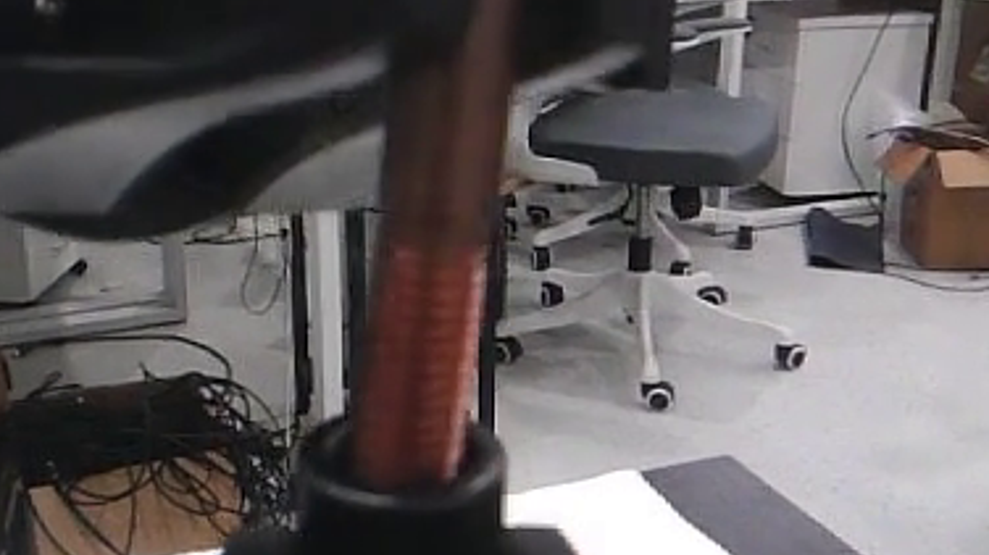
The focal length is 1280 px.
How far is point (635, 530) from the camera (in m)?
0.75
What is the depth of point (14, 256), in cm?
305.9
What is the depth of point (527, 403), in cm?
262.5
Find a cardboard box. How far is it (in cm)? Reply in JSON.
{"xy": [958, 195], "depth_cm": 320.9}
